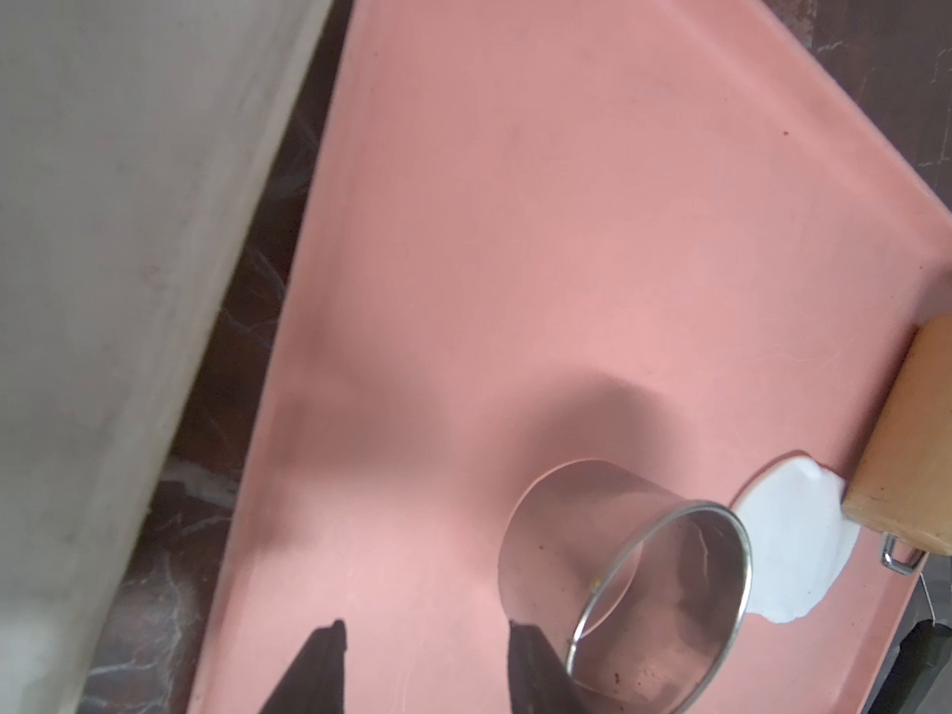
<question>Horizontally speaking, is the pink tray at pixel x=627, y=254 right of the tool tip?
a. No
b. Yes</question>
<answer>b</answer>
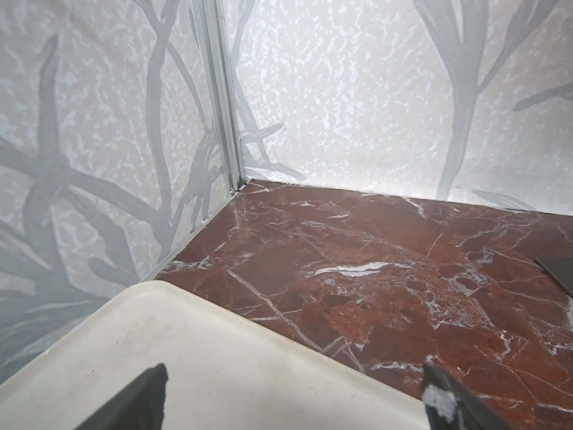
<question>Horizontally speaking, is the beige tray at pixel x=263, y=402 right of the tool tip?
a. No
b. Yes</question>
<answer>a</answer>
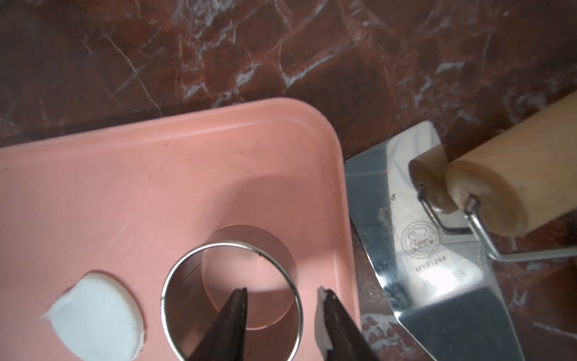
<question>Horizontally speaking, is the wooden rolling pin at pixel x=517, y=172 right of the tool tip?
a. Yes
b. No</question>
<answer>a</answer>
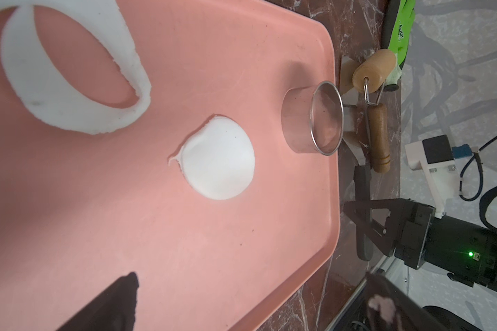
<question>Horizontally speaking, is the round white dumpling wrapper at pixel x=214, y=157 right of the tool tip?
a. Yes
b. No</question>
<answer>b</answer>
